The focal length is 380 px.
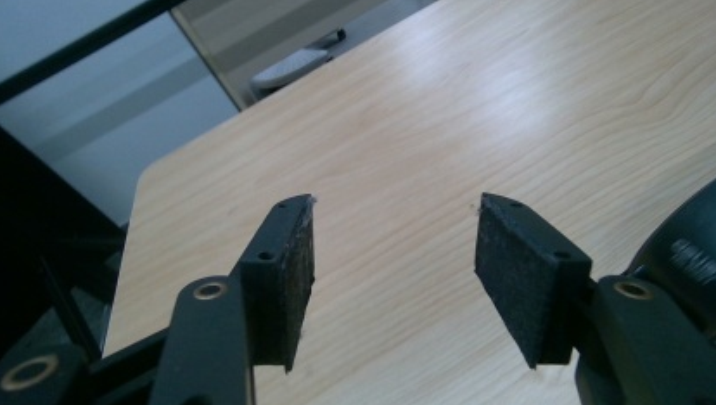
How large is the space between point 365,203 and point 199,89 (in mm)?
1246

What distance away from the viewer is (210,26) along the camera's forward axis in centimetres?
128.3

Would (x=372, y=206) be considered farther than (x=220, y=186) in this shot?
No

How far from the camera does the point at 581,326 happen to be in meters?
0.071

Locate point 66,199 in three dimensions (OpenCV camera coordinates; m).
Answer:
(-0.894, -0.008, 1.140)

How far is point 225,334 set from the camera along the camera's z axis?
57mm

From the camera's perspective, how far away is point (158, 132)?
136.0cm

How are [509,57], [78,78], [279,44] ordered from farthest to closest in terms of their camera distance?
[279,44], [78,78], [509,57]

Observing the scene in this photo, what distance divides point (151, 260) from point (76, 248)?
3.619 feet

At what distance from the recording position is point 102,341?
50.19 inches

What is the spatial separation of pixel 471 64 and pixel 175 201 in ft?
1.172

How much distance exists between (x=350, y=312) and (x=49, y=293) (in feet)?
4.499

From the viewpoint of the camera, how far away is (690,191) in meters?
0.213

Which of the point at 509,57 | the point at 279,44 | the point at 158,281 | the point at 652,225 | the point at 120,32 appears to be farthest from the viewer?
the point at 279,44

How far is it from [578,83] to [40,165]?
1.319 m

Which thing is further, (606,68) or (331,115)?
(331,115)

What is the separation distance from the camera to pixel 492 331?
0.666 feet

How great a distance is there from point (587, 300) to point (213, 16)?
1.469 meters

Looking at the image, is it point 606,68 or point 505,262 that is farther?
point 606,68

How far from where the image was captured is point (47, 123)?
47.92 inches

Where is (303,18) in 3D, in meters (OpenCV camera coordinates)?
(-0.207, -0.699, 1.418)

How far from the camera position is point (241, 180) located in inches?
15.92

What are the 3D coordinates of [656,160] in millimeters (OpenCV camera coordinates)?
(187, -27, 234)
